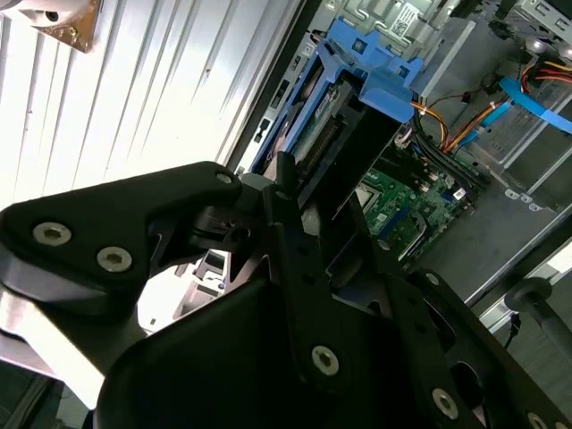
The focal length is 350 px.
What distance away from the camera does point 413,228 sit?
1.630 feet

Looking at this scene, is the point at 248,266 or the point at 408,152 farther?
the point at 408,152

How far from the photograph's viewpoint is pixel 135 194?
0.086 meters

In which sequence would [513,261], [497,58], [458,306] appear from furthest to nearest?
[497,58]
[513,261]
[458,306]

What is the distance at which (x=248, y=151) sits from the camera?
20.01 inches

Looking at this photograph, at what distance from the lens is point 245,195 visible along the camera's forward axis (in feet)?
0.384

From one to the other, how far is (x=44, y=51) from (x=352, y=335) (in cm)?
53.5

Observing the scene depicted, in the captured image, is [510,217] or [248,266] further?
[510,217]

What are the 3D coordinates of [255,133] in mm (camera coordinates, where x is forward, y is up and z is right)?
(489, 109, -41)

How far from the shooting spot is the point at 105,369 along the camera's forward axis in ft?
0.200

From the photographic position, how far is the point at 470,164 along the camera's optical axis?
473 mm

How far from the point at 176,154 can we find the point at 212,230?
440mm

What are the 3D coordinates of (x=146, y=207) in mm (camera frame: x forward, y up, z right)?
(84, 1, -33)

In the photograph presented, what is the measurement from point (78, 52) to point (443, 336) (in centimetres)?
51.8

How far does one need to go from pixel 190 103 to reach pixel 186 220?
41.6 centimetres

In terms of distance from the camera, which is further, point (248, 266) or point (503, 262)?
point (503, 262)

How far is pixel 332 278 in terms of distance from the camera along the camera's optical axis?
12.8cm

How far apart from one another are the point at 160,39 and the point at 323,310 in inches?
18.10

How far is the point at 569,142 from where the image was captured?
420 mm

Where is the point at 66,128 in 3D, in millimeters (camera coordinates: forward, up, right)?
(495, 119, -309)

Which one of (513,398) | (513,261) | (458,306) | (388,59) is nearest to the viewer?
(513,398)

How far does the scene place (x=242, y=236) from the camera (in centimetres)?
11.3

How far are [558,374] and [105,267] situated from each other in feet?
9.324
